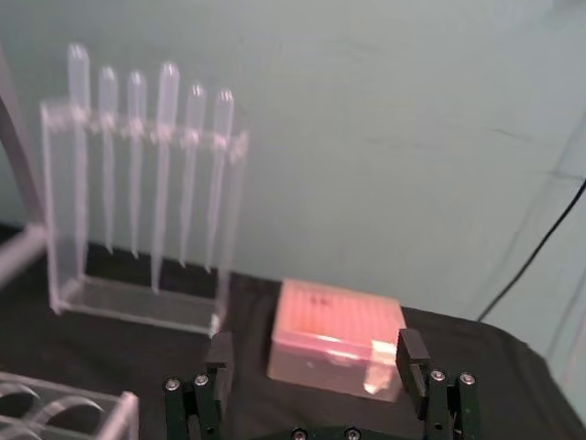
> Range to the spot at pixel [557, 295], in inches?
~32.1 in
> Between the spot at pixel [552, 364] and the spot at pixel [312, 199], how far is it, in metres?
~0.646 m
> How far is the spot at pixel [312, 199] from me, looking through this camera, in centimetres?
~76.8 cm
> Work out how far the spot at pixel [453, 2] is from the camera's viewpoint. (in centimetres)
~60.7 cm
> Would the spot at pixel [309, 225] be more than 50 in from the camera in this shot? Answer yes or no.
no
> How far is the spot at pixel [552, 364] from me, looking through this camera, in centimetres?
~88.8 cm
